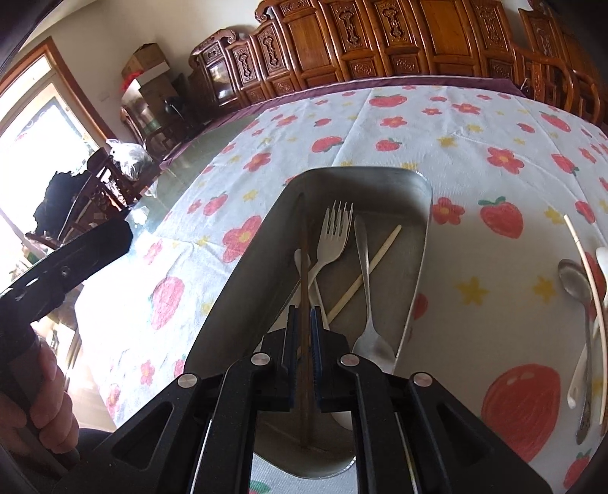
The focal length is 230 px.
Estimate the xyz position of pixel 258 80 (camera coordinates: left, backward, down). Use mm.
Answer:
(273, -1140, -1096)

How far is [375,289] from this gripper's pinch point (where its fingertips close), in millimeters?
71

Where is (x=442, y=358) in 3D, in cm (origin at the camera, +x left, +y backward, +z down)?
(-9.3, -12.5, 6.8)

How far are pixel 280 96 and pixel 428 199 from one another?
4.593ft

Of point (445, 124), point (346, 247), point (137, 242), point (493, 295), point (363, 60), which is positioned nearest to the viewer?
point (493, 295)

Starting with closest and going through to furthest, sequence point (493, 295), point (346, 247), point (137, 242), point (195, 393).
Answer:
point (195, 393) → point (493, 295) → point (346, 247) → point (137, 242)

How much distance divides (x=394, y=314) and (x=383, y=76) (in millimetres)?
1195

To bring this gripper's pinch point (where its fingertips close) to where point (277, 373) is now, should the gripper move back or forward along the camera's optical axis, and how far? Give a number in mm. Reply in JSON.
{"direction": "back", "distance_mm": 52}

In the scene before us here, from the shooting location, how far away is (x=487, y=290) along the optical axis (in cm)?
13.4

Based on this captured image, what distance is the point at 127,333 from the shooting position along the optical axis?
0.264m

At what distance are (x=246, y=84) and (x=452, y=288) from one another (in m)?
1.615

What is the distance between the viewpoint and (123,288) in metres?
0.341

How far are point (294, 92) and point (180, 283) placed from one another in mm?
1301

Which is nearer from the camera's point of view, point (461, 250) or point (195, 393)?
point (195, 393)

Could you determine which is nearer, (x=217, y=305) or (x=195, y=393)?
(x=195, y=393)

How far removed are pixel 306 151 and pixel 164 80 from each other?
73.79 inches

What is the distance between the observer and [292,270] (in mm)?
213

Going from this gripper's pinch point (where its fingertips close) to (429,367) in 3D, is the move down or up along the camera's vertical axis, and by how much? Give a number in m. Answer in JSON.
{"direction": "down", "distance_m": 0.037}

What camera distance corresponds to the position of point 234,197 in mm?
342

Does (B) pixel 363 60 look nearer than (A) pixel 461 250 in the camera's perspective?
No

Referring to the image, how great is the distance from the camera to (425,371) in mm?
125

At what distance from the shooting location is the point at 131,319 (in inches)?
10.92

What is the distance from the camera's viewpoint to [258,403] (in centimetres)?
6.6

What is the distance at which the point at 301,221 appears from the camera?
21.9 cm

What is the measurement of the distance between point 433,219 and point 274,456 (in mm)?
233

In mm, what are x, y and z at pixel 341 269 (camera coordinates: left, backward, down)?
(-33, -195, 11)

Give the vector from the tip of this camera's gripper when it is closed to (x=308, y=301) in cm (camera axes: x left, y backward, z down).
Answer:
(-0.4, -5.2, -0.1)
